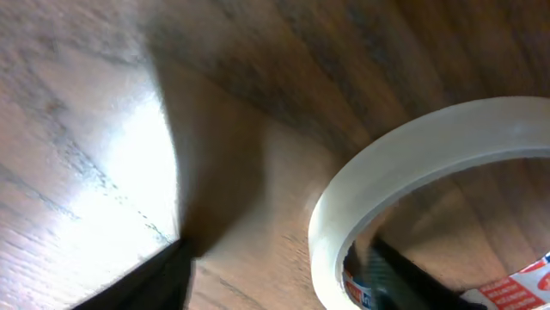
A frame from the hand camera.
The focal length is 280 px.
### What depth would a depth sensor at the camera report for the spot at pixel (x=429, y=114)?
A: 0.13 meters B: 0.07 meters C: 0.45 meters D: 0.24 meters
B

### Depth to the spot at pixel (x=438, y=202), please.
A: 0.05 meters B: 0.08 meters
B

### Is the spot at pixel (x=248, y=205) or the spot at pixel (x=418, y=76) the nearer one?
A: the spot at pixel (x=248, y=205) B: the spot at pixel (x=418, y=76)
B

### Estimate the camera's range to the spot at pixel (x=521, y=34).
A: 0.09 meters B: 0.06 meters C: 0.04 meters D: 0.02 meters
B

### Depth to the spot at pixel (x=453, y=107), please.
A: 0.01 meters B: 0.02 meters C: 0.07 meters D: 0.04 meters
C

### What's the distance between the spot at pixel (x=521, y=34) and the spot at pixel (x=485, y=268)?
A: 0.08 meters B: 0.18 meters C: 0.02 meters D: 0.04 meters
A

